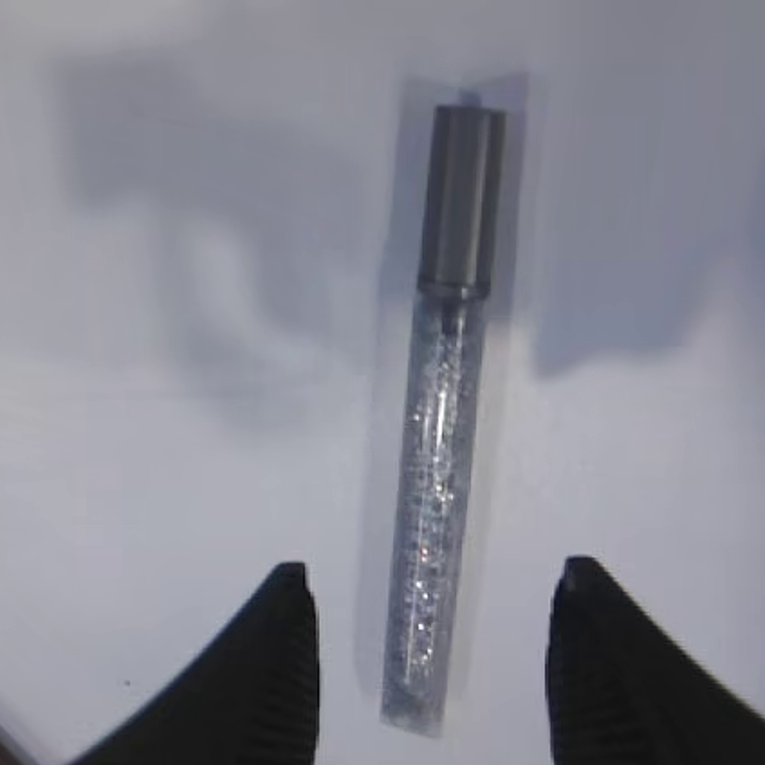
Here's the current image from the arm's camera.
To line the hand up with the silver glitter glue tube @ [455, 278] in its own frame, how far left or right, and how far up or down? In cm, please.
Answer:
0.6 centimetres right, 2.6 centimetres up
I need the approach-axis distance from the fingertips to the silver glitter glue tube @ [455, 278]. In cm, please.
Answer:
5.9 centimetres
